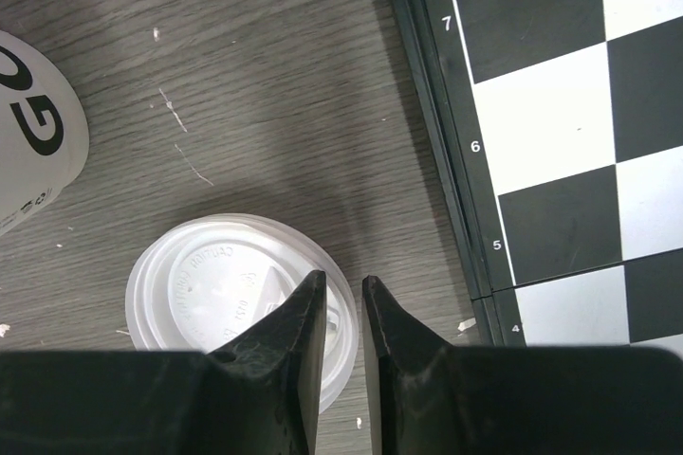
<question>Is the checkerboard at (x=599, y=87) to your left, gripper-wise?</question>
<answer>no</answer>
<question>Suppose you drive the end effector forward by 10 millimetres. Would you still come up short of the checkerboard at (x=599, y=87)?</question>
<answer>yes</answer>
